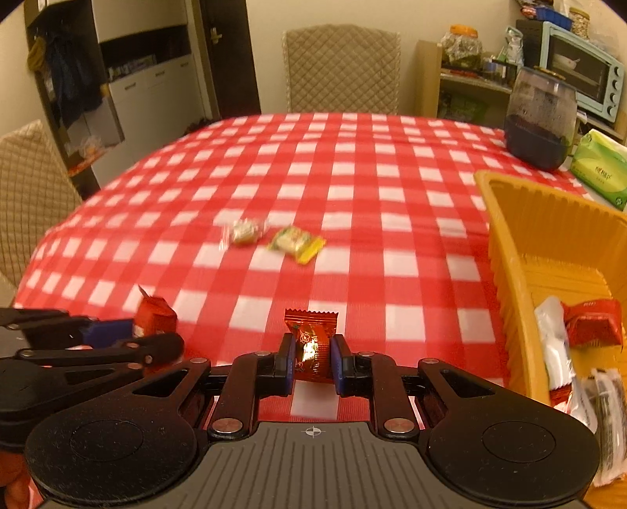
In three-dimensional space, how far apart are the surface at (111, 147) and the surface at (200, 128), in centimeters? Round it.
106 cm

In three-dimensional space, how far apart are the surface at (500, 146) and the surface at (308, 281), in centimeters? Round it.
44 cm

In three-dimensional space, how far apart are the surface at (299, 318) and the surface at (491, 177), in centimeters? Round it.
19 cm

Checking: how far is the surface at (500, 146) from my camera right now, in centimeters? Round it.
40 cm

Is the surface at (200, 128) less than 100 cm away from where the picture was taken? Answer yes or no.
No

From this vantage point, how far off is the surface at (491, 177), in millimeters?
198 mm

